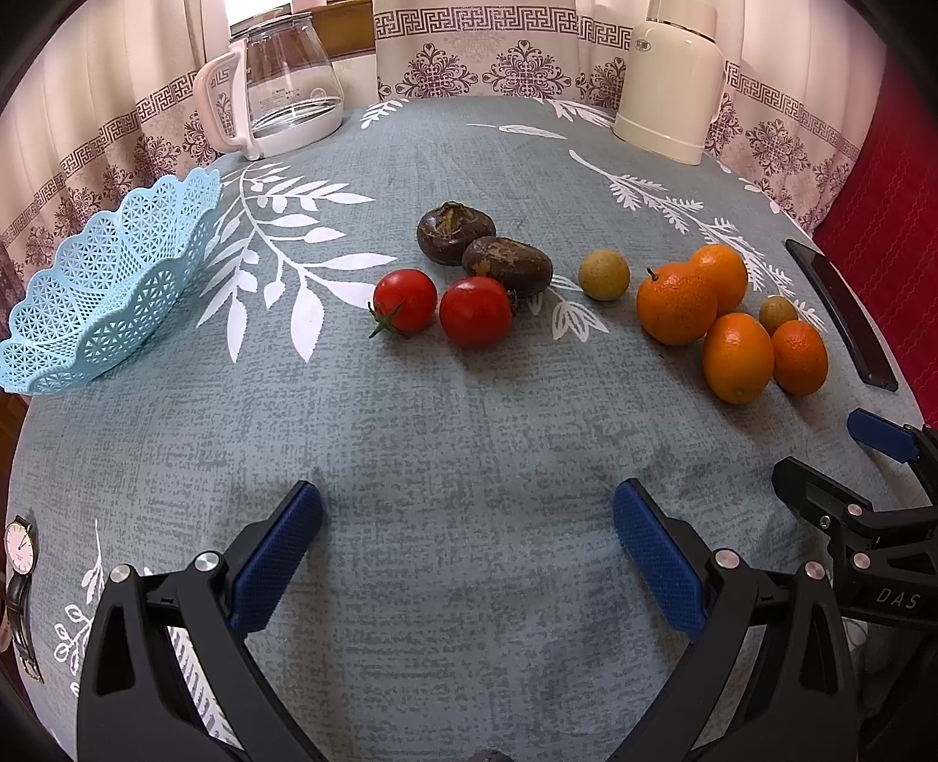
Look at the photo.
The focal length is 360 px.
Find the distance between the red tomato at [473, 305] and the camera. Give it in centimeters. Digits only. 13.5
The red tomato at [473, 305]: how wide? Give it in centimeters. Digits only. 2.8
